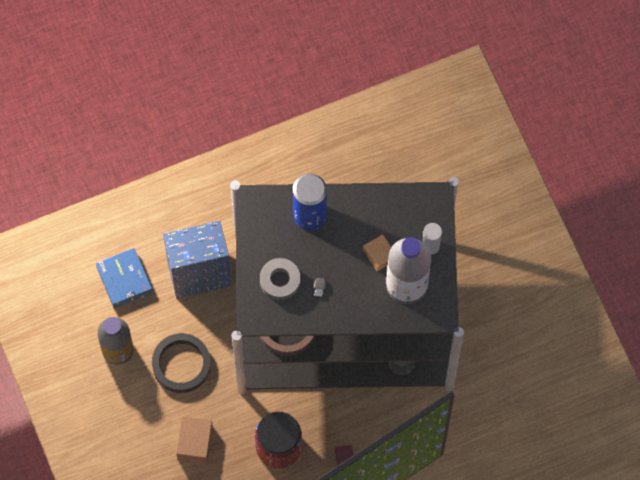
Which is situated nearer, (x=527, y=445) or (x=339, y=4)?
(x=527, y=445)

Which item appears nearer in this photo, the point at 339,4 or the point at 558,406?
the point at 558,406

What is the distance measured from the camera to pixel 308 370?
4.695 metres

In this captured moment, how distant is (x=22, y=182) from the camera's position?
5.465 m

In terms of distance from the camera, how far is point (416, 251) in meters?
4.222

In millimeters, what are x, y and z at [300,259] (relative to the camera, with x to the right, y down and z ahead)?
(-31, 31, 4422)

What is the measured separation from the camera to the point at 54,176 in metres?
5.469

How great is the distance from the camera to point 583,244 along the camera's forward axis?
213.61 inches

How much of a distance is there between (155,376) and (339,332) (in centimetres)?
44.3

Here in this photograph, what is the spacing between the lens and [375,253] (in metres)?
4.404

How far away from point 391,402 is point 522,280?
0.317m

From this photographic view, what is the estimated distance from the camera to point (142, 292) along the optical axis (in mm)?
4717

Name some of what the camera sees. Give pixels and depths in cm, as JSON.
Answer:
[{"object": "box", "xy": [194, 439], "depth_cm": 462.5}, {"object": "bottle", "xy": [115, 340], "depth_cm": 459.8}]

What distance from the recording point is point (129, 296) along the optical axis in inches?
185.59

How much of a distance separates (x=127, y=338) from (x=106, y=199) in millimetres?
306

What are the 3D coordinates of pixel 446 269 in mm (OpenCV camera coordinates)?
(204, 48, 4417)

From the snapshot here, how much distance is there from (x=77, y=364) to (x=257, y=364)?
0.309 meters

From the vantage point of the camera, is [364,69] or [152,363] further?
[364,69]
